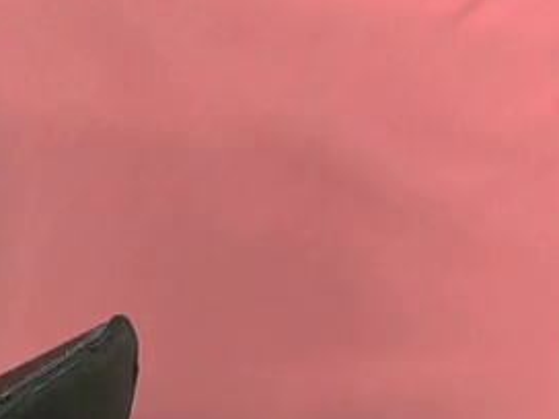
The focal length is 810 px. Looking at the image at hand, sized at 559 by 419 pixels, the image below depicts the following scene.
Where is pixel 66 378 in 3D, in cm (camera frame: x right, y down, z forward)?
(-3.1, 2.5, 12.2)

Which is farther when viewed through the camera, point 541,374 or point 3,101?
point 541,374

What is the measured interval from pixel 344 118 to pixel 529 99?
0.326 ft

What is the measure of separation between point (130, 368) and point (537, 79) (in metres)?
0.288

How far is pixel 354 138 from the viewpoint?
0.340 metres

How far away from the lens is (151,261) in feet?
0.991

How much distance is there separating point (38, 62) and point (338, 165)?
12.0 centimetres

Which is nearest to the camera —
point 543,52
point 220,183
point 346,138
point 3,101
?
point 3,101

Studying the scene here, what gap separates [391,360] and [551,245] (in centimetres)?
10.1

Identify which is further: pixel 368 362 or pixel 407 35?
pixel 407 35

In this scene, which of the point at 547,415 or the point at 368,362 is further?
the point at 547,415

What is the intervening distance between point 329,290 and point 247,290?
3.4 cm

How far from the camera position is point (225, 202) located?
0.316 meters

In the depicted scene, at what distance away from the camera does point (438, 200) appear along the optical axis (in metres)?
0.348

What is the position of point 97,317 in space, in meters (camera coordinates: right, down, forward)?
(-0.063, 0.038, 0.292)

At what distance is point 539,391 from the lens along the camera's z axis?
347mm

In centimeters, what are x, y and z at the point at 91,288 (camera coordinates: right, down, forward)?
(-6.5, 2.8, 29.3)

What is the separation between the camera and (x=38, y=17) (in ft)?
1.004

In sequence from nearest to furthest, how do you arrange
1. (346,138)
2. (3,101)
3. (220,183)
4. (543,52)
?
(3,101) < (220,183) < (346,138) < (543,52)

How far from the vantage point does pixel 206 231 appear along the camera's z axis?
311mm

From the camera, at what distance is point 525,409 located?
34.3 cm

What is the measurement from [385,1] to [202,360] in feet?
0.577

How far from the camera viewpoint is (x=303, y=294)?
319mm
